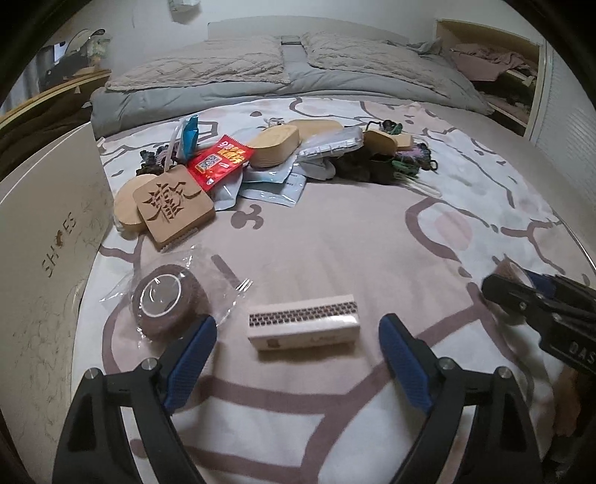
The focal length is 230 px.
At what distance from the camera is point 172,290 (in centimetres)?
11.4

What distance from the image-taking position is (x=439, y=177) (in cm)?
24.6

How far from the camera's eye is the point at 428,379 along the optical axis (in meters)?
0.062

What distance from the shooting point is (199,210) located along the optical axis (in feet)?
0.614

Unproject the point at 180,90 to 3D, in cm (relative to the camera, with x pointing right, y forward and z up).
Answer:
(-38.7, 54.7, 55.6)

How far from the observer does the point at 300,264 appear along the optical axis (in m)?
0.156

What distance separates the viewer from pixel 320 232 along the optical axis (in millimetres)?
177

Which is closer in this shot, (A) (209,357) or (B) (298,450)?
(B) (298,450)

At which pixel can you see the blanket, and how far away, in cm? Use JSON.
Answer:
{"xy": [335, 238], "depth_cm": 17.1}

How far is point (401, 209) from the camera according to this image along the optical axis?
7.71 inches

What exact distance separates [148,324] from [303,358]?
8.6 cm

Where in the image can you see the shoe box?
[48, 231]

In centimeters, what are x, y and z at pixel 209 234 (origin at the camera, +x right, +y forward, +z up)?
(-7.2, 18.3, 1.8)

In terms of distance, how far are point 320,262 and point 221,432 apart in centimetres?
12.2

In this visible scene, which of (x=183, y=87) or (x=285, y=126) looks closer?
(x=285, y=126)

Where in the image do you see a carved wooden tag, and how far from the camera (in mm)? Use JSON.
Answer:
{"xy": [173, 205], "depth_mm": 187}

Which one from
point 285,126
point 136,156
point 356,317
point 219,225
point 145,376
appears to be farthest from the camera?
point 136,156

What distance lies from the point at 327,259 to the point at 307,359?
70 mm

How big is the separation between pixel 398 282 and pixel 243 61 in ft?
2.838

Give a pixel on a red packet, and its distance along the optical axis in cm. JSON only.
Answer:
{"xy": [220, 164], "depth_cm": 20.9}

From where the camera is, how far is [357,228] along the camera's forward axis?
0.587 ft

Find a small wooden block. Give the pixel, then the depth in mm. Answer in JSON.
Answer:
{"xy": [304, 328], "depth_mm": 104}
